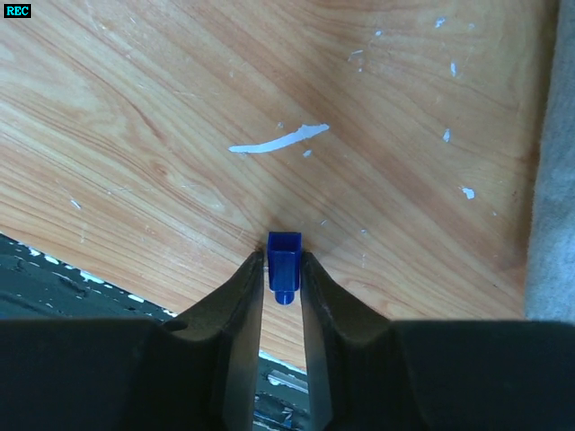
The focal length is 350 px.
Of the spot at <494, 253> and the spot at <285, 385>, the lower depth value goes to the spot at <494, 253>.
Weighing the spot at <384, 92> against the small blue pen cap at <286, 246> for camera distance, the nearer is the spot at <384, 92>.
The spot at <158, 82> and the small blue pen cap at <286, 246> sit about 7.3 centimeters from each other.
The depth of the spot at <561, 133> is 9.2 centimeters.
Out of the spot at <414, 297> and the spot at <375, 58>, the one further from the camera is the spot at <414, 297>.
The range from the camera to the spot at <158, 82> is 10.7 centimeters.
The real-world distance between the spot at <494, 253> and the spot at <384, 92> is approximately 8.7 centimeters.
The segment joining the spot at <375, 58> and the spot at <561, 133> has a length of 5.4 centimeters.
